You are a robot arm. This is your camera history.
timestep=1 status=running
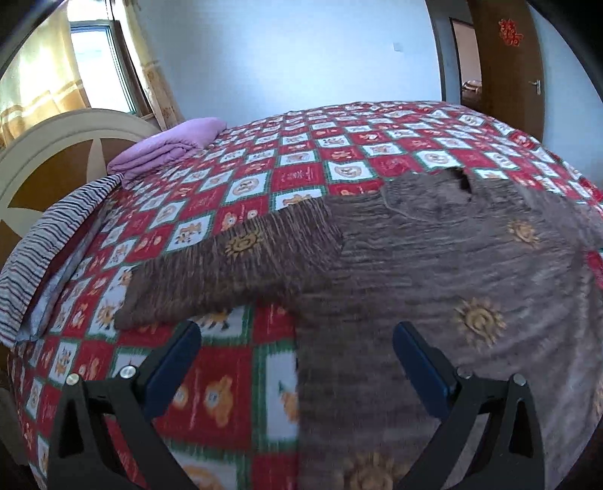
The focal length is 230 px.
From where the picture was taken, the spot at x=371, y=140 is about 51cm away.
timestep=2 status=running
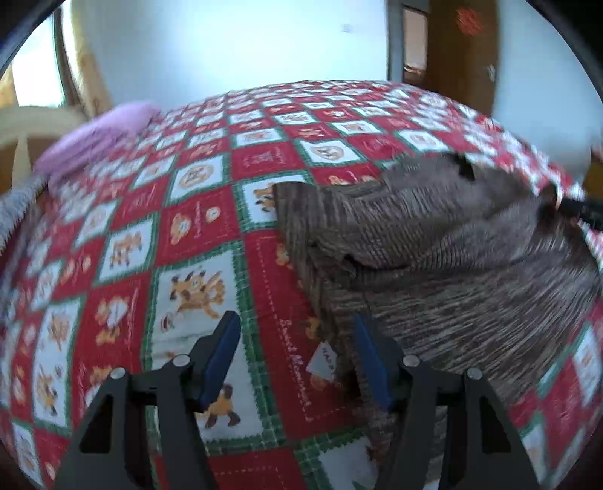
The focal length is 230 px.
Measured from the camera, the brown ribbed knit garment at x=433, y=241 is 17cm away.
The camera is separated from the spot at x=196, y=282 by 18cm.
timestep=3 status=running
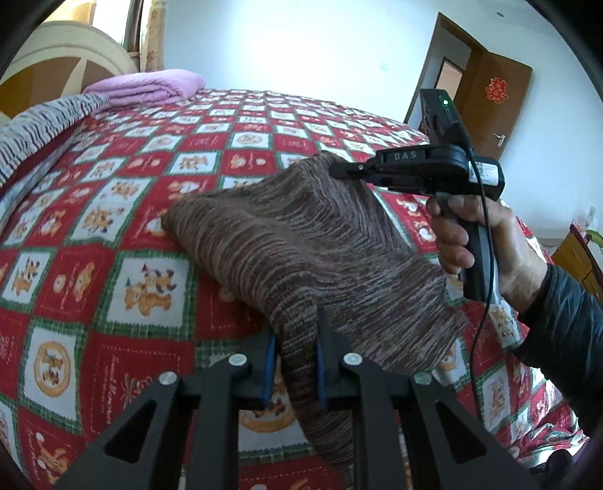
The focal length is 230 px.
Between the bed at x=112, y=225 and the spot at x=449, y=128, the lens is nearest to the spot at x=449, y=128.
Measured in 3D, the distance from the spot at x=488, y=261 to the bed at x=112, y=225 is 39cm.
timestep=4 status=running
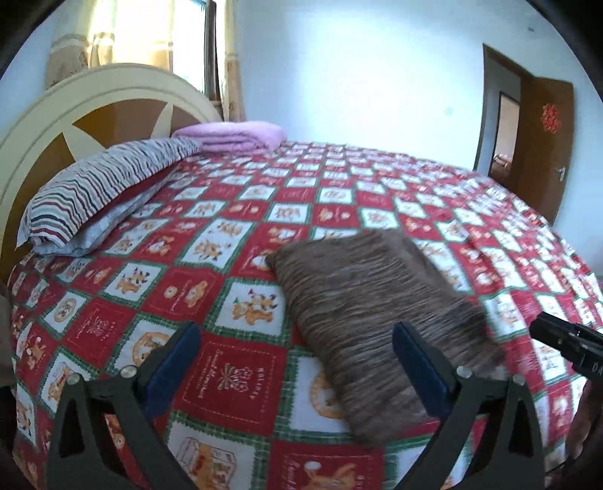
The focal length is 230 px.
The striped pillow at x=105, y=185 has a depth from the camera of 34cm.
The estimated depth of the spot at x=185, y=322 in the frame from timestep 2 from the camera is 15cm.
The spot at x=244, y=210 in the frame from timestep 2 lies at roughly 23cm from the camera.
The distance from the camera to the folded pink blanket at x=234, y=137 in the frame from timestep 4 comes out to 91cm.
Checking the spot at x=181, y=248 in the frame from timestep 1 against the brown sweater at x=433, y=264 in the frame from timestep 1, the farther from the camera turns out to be the spot at x=181, y=248 in the frame from timestep 1.
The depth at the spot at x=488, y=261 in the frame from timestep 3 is 15cm.
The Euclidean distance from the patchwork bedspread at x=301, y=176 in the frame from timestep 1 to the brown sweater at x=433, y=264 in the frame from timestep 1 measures 28cm.
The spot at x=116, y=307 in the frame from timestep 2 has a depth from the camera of 16cm.
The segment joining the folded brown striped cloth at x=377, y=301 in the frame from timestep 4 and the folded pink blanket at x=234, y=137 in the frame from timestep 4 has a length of 97cm.
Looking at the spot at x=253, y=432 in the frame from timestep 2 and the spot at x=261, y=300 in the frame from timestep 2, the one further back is the spot at x=261, y=300 in the frame from timestep 2.
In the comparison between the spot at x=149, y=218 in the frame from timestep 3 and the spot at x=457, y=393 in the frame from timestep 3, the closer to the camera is the spot at x=457, y=393 in the frame from timestep 3.
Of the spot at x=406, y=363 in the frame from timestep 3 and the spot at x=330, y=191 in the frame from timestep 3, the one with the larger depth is the spot at x=330, y=191 in the frame from timestep 3.
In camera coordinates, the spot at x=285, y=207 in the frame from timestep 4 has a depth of 49cm.
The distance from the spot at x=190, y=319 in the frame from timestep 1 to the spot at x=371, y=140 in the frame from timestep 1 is 55cm.
